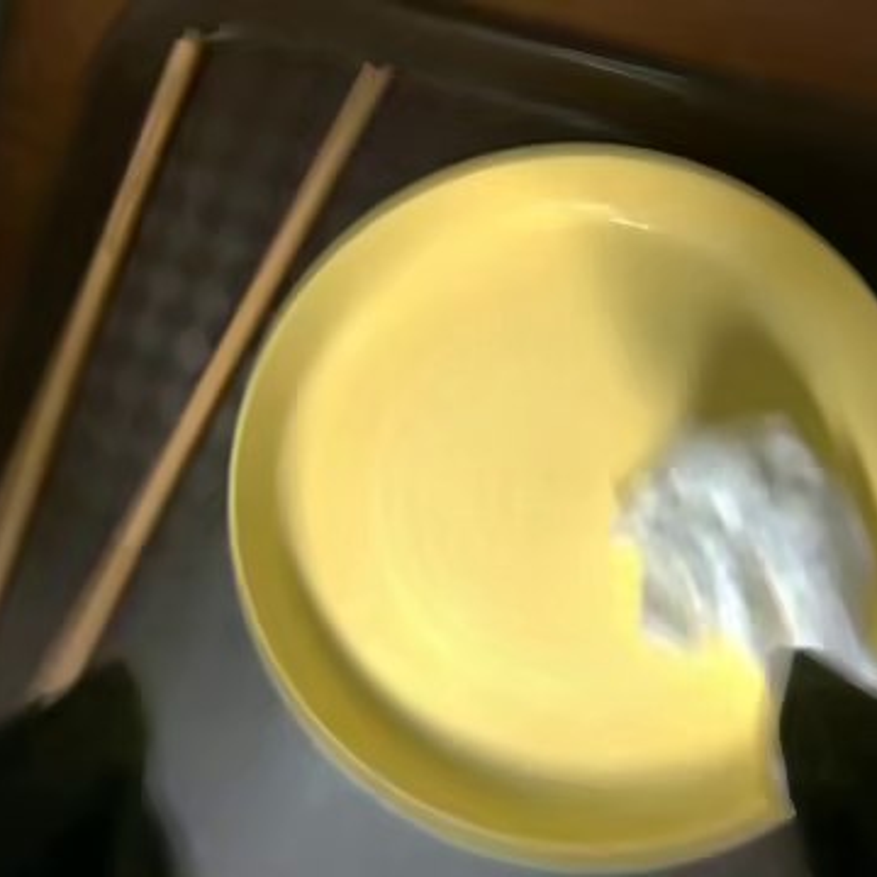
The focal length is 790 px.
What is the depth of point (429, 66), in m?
0.23
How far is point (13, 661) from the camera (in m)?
0.27
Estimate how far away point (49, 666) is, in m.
0.26
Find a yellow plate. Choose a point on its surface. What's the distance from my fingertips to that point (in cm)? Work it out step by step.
Where the fingertips would meet: at (444, 725), depth ≈ 9.5 cm
Yellow plate: at (581, 300), depth ≈ 22.3 cm
Ahead = object depth - fingertip depth = 22.3 - 9.5 = 12.8 cm
Right of the fingertips ≈ 3.8 cm
Down from the fingertips ≈ -7.3 cm
Distance = √(ahead² + right² + down²) = √(12.8² + 3.8² + (-7.3)²) = 15.2 cm
